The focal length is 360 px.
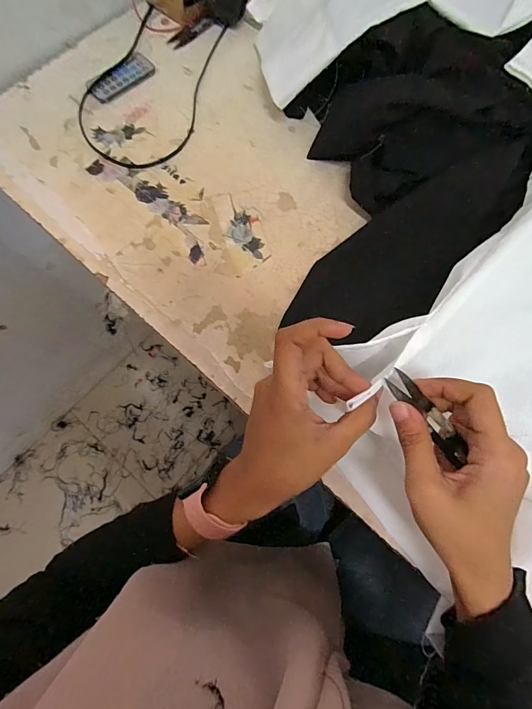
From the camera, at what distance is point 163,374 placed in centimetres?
110.8

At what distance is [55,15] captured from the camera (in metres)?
0.430

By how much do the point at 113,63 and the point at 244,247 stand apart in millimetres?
298

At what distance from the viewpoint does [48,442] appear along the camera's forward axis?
1049 mm

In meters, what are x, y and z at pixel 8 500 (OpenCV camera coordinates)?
(-0.713, 0.404, 1.009)

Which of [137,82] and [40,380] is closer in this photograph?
[137,82]

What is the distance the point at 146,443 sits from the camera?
105.9cm

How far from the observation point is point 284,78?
1.306 feet

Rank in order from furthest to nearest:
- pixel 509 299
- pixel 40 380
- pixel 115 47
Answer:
pixel 40 380
pixel 115 47
pixel 509 299

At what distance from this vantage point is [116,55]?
1.484 feet

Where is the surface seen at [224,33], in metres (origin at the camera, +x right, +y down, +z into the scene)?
(-0.054, -0.421, 0.478)

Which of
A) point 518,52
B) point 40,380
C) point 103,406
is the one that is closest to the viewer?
point 518,52

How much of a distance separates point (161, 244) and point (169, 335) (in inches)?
4.17

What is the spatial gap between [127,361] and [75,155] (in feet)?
2.473

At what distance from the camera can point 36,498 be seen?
3.355ft

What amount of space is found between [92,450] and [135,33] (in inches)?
37.70

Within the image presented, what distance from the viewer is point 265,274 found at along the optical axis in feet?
1.281

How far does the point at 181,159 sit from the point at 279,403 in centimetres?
33.8

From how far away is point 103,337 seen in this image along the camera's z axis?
3.200ft

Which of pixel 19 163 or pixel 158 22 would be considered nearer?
pixel 19 163

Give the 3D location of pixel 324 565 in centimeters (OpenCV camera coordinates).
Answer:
(6.9, 24.6, 42.6)

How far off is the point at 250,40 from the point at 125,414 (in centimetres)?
93.1

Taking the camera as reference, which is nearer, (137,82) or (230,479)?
(230,479)
